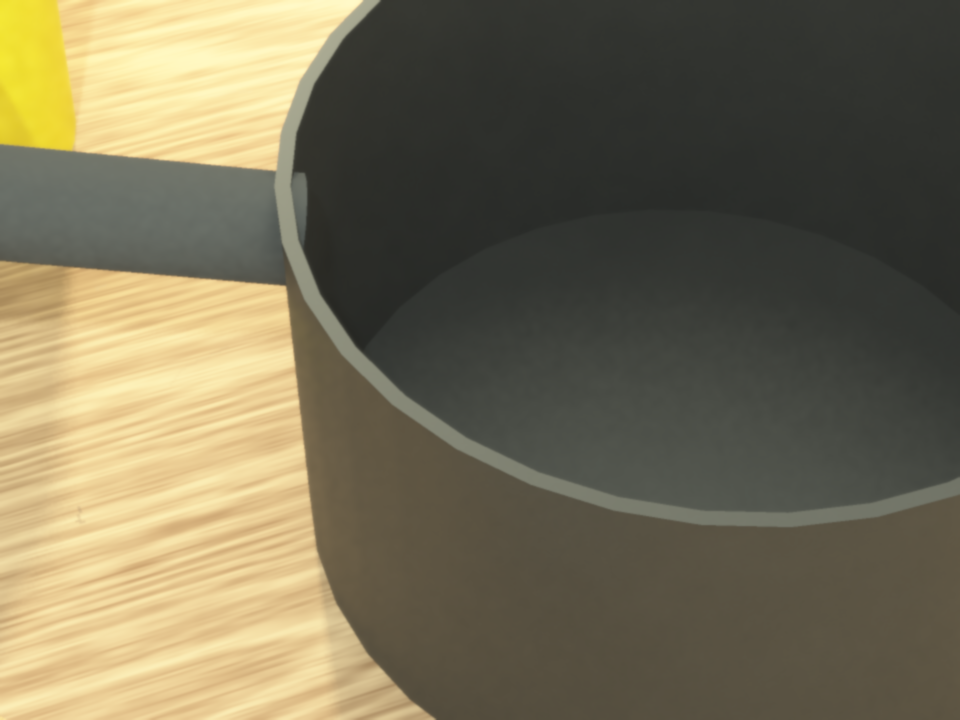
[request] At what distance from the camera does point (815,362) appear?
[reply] 55.2 cm.
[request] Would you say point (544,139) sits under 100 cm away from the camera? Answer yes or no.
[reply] Yes.
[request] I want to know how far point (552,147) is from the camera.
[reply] 56.2 cm.
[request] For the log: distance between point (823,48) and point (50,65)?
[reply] 18.0 cm.
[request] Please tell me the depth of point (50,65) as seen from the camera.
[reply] 57.3 cm.
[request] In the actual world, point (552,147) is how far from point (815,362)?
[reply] 7.8 cm.
